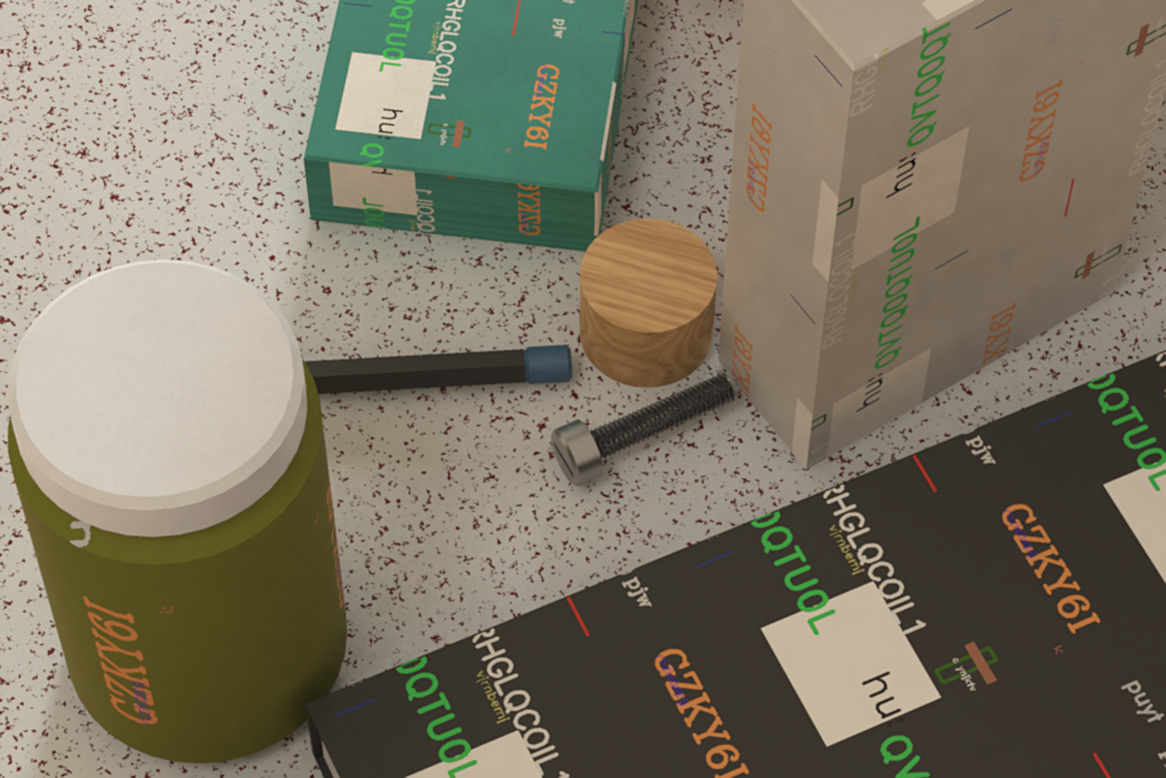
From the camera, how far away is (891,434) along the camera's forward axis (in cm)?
82.2

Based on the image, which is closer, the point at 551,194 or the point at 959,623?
the point at 959,623

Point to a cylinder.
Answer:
(647,302)

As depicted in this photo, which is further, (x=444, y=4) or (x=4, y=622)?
(x=444, y=4)

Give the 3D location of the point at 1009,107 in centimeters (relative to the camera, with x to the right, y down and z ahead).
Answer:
(9.4, -6.2, 73.2)

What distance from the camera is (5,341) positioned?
0.84 metres

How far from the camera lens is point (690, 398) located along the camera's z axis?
0.81 metres

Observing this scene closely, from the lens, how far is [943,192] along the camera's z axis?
745mm

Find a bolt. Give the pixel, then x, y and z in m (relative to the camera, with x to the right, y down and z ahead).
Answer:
(633, 427), at (0.012, 0.009, 0.811)

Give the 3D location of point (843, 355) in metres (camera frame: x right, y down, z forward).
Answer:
(0.061, -0.008, 0.779)

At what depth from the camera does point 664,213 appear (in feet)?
2.81

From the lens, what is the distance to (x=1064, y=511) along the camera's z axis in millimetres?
780

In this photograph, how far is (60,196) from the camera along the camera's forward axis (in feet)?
2.82

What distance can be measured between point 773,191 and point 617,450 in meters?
0.10

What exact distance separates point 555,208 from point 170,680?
173 millimetres

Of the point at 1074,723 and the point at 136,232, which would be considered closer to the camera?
the point at 1074,723

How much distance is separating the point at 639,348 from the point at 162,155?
0.473 feet

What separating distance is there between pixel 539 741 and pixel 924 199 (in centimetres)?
15.0

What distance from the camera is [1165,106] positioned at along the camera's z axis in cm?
87.6
